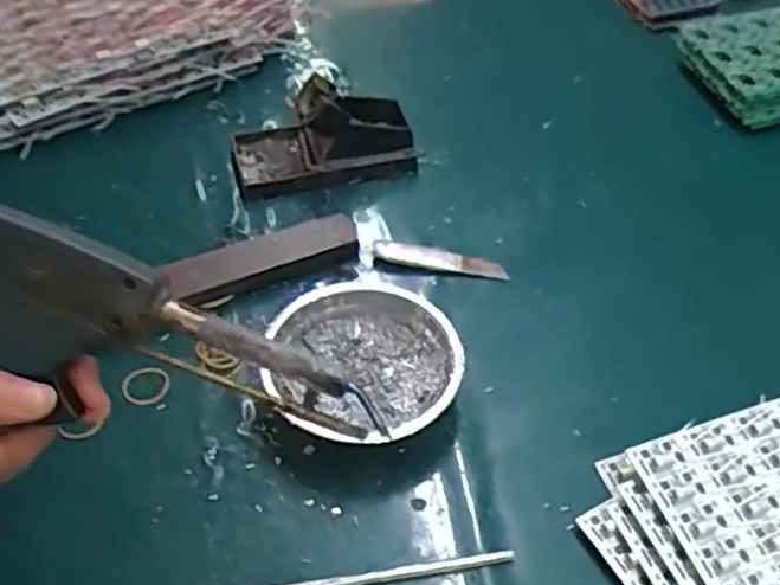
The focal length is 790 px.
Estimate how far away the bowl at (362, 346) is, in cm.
53.1
